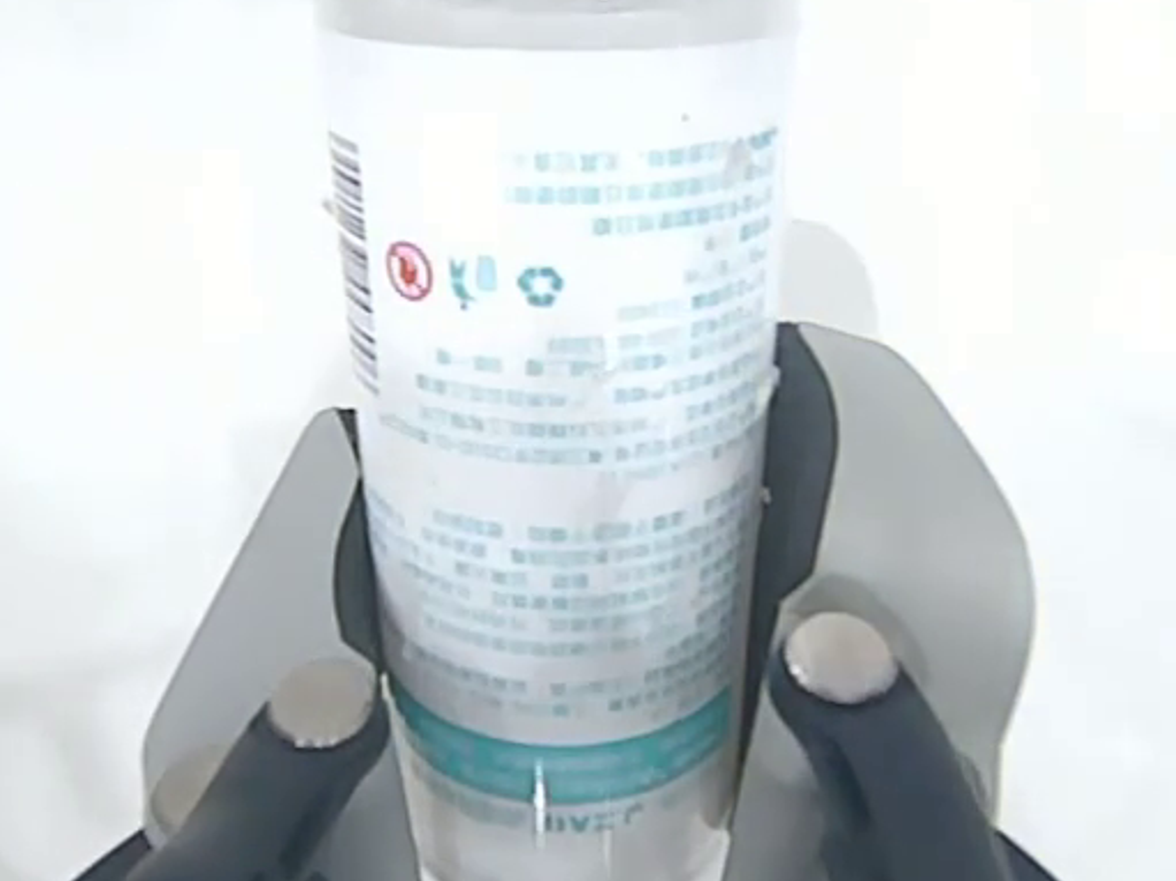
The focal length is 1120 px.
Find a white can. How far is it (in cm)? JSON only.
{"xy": [558, 129], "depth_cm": 8.0}
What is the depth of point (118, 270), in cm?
14.6
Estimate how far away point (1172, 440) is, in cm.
13.9
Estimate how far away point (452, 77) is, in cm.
7.8
